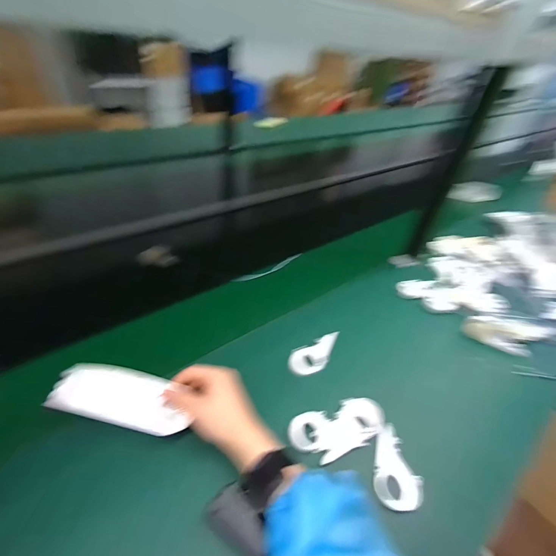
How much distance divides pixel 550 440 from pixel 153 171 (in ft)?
7.038

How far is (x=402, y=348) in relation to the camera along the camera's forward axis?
1.980ft

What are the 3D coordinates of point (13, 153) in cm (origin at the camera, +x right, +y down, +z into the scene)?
(-105.2, -49.6, 116.6)

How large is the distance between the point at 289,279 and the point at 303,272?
0.040m

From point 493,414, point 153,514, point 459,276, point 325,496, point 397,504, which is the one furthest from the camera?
point 459,276

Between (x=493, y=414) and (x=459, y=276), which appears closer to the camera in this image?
(x=493, y=414)

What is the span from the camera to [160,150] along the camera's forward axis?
1.717m

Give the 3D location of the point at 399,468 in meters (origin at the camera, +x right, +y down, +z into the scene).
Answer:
(0.153, 0.241, 0.372)

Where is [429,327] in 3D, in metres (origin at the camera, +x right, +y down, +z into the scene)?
(0.306, 0.100, 0.591)

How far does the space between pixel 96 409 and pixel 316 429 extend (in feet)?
0.917

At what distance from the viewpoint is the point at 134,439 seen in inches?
18.38

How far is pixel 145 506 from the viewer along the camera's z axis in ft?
1.397

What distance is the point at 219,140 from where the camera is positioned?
1.310 meters

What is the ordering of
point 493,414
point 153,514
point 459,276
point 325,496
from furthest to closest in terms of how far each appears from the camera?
point 459,276, point 493,414, point 153,514, point 325,496

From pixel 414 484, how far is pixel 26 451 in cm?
51.3

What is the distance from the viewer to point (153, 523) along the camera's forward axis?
1.362ft

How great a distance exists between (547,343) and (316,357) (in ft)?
1.428

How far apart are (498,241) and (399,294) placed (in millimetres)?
404

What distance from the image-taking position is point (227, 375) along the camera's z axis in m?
0.366

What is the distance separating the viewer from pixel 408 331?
0.607 m

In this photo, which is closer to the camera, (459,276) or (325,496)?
(325,496)

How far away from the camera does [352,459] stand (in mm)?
369

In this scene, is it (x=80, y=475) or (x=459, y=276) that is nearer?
(x=80, y=475)
